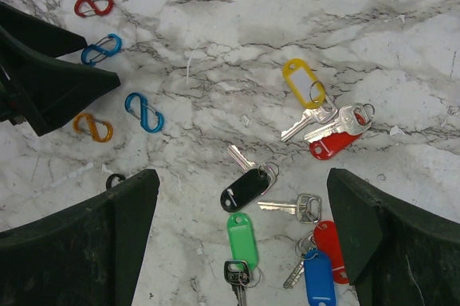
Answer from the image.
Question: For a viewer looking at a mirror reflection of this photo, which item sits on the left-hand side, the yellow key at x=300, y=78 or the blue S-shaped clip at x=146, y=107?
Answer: The yellow key.

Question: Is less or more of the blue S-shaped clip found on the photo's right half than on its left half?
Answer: Less.

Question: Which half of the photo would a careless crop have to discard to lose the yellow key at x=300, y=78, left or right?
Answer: Right.

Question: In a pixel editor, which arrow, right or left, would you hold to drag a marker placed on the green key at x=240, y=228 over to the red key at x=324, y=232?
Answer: Right.

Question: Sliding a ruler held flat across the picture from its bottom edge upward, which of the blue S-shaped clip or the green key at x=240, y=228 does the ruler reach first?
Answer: The green key.

